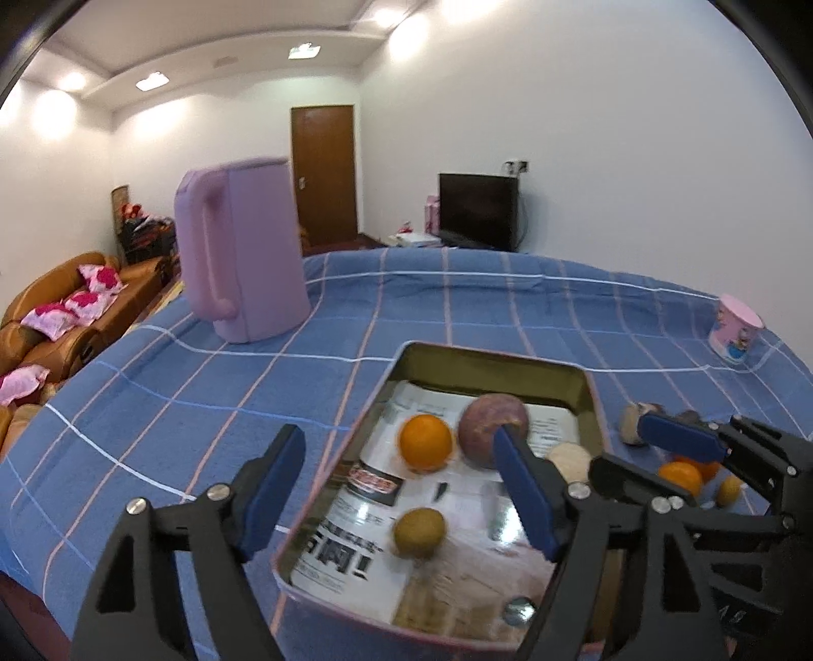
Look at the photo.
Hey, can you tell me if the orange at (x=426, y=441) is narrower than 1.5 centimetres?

no

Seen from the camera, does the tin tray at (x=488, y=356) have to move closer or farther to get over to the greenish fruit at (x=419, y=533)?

closer

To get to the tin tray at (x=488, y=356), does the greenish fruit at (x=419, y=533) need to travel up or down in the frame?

up

